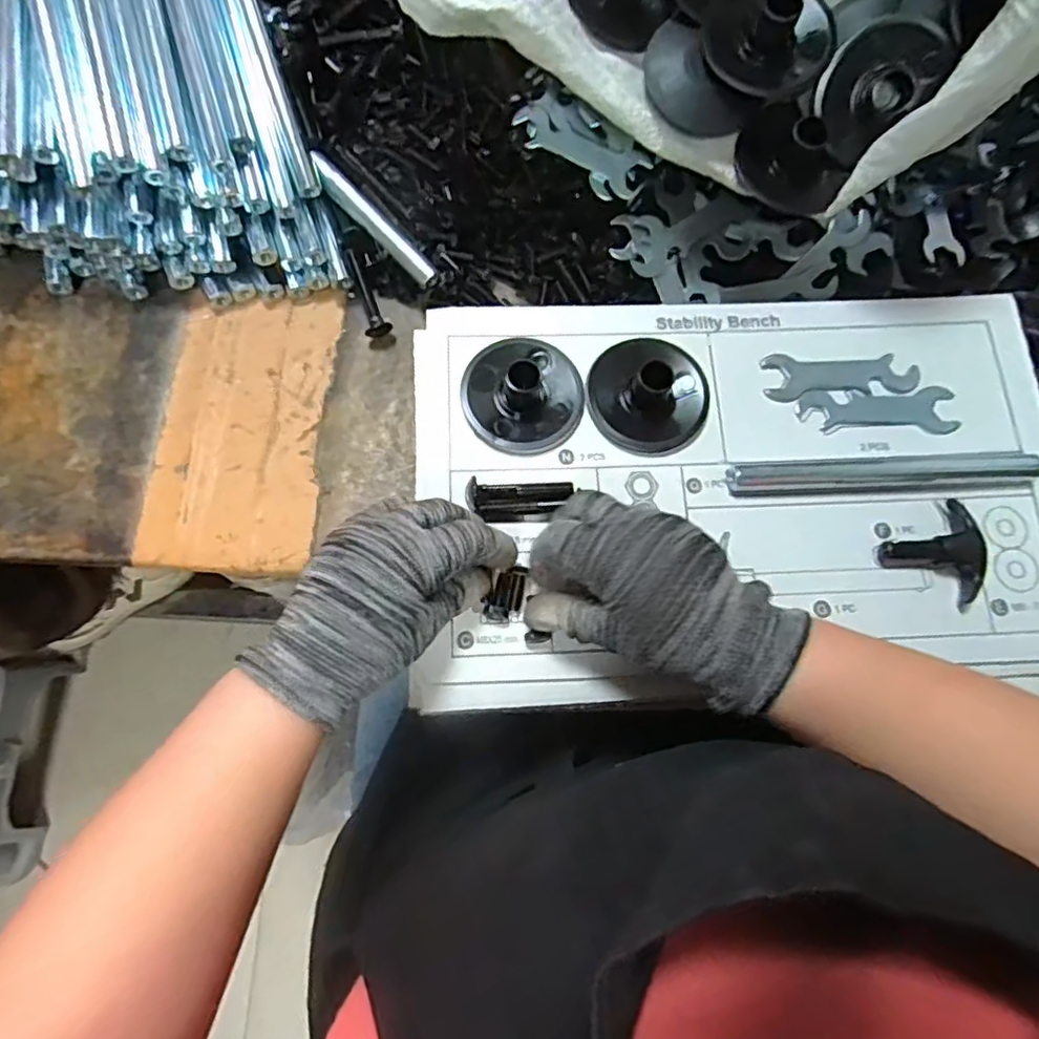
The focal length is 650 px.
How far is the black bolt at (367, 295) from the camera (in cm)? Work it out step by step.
Edges: (345, 248), (388, 337)
Actual size parallel to the image plane ~ 6.6 cm
Size in pixels = sqrt((388 - 345)**2 + (337 - 248)**2) = 99 px
Depth = focal length * actual size / size in pixels = 650 * 6.6 / 99 = 43.3 cm
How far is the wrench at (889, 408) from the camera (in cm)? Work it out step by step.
Edges: (797, 399), (951, 399)
Actual size parallel to the image plane ~ 9.2 cm
Size in pixels = 951 - 797 = 154 px
Depth = focal length * actual size / size in pixels = 650 * 9.2 / 154 = 38.8 cm
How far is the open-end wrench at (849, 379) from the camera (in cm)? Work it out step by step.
Edges: (760, 367), (918, 367)
Actual size parallel to the image plane ~ 9.5 cm
Size in pixels = 918 - 760 = 158 px
Depth = focal length * actual size / size in pixels = 650 * 9.5 / 158 = 39.1 cm
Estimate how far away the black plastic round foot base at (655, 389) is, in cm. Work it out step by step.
Edges: (587, 395), (709, 395)
Actual size parallel to the image plane ~ 7.1 cm
Size in pixels = 709 - 587 = 122 px
Depth = focal length * actual size / size in pixels = 650 * 7.1 / 122 = 37.8 cm
